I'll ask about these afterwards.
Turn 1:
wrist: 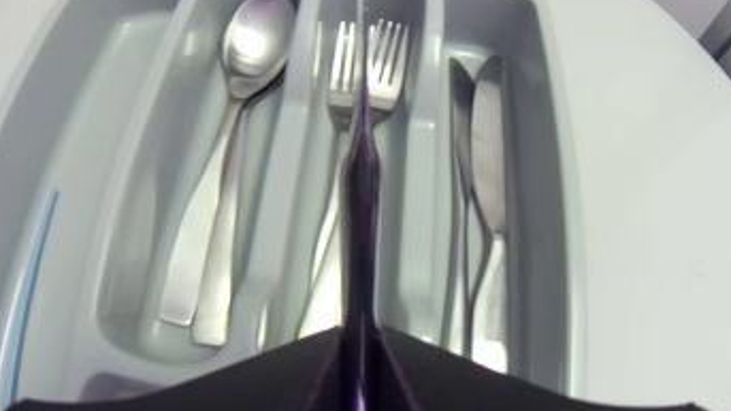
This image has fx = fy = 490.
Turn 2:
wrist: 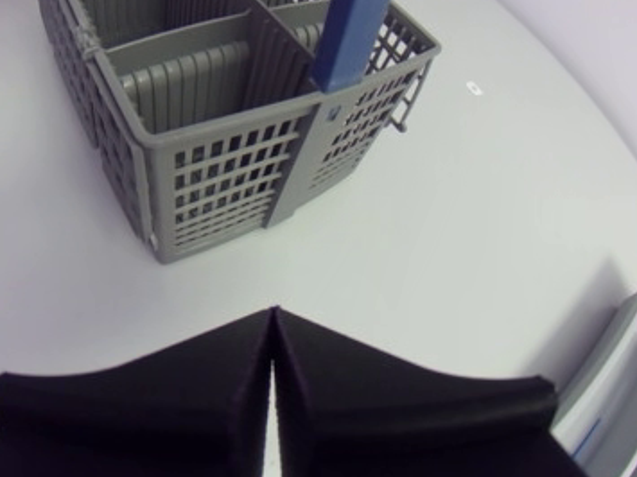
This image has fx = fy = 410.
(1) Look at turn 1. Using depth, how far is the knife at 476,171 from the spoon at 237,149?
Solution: About 0.126 m.
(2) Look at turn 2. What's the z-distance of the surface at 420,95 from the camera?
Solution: Depth: 0.342 m.
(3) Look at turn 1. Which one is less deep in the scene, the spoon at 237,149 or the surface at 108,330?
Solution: the surface at 108,330
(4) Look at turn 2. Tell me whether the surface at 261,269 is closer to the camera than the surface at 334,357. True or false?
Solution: false
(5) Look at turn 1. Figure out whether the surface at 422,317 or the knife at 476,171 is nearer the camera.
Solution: The surface at 422,317 is closest.
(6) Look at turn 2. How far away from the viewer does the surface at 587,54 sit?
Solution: Depth: 0.468 m.
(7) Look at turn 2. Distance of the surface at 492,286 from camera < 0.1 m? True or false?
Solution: false
